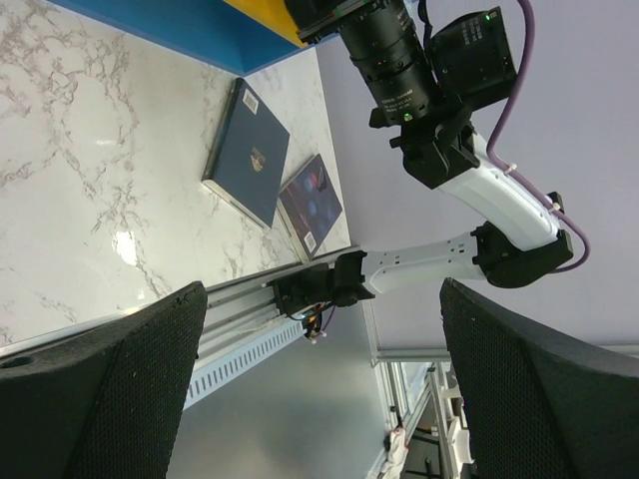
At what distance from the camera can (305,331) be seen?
2.453ft

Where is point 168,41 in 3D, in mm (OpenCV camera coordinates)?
(-219, -279, 542)

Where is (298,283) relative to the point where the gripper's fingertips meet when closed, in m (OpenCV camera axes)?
(-0.048, 0.060, 0.574)

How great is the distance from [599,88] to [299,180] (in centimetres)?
61.0

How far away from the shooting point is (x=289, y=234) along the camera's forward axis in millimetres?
754

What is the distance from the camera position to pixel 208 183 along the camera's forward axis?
0.576 metres

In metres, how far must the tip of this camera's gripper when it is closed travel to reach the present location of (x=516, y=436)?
0.080

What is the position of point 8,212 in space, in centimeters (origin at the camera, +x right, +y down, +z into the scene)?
(-29.1, -2.7, 35.6)

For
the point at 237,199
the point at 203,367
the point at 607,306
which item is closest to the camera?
the point at 203,367

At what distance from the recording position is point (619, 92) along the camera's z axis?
737 mm

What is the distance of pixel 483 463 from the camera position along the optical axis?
110 mm

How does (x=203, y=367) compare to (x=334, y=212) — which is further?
(x=334, y=212)

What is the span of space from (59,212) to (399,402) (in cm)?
97.9

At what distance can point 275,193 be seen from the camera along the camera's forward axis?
700 millimetres

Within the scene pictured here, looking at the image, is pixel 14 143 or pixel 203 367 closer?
pixel 14 143

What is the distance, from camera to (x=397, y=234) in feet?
3.225

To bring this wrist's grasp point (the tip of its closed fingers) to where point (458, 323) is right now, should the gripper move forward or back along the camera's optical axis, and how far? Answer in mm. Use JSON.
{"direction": "back", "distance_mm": 21}

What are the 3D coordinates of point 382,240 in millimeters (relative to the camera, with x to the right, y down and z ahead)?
(147, 0, 1003)

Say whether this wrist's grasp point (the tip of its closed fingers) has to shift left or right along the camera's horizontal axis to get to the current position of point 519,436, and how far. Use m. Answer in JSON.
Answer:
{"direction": "right", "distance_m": 0.046}

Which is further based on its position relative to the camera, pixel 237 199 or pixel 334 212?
pixel 334 212

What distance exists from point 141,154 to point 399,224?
644 mm

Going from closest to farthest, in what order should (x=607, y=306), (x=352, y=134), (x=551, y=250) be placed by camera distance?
(x=551, y=250) → (x=607, y=306) → (x=352, y=134)

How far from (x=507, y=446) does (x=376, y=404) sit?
3.175 feet

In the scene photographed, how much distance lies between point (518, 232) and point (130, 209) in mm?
474

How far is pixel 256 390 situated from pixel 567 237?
0.489m

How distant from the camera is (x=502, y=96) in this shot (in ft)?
1.141

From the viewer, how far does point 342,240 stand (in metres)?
0.962
